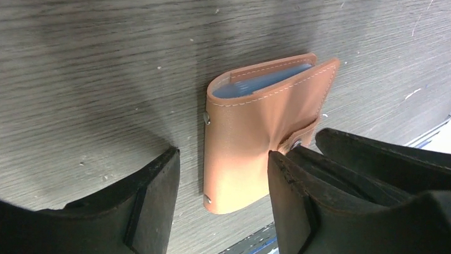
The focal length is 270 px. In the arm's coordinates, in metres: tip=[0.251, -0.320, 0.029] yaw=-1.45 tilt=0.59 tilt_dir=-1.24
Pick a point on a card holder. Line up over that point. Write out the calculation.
Card holder: pixel (260, 120)
Going straight down, the gripper lands at: (221, 153)
Error right in the picture: about 0.015 m
Error up in the picture: about 0.026 m
Picture right, in the arm's axes = (cos(yaw), sin(yaw)) = (cos(-1.45), sin(-1.45)) = (0.121, -0.993)
Picture up, in the arm's axes = (-sin(yaw), cos(yaw)) = (0.993, 0.121)
Move = error right * picture right + error up * picture up = 0.015 * (0.121, -0.993) + 0.026 * (0.993, 0.121) = (0.028, -0.012) m
New position = tip + move = (0.251, -0.320) + (0.028, -0.012) = (0.279, -0.332) m
Length of the move = sqrt(0.028^2 + (-0.012)^2) = 0.030 m
Lined up before moving (within 0.02 m)? 0.030 >= 0.02, so no
